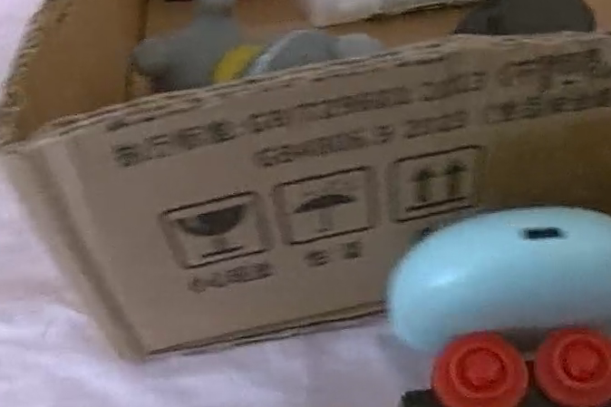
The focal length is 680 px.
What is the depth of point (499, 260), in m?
0.131
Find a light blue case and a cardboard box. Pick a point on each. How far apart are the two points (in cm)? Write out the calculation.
Light blue case: at (547, 268), depth ≈ 13.2 cm
Cardboard box: at (235, 211), depth ≈ 13.4 cm
Gap across the image ≈ 6.4 cm
Depth gap = 13.4 - 13.2 = 0.2 cm
Total distance = √(gap across the image² + depth gap²) = √(6.4² + 0.2²) = 6.4 cm
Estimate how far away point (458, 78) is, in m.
0.123
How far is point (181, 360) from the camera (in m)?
0.169
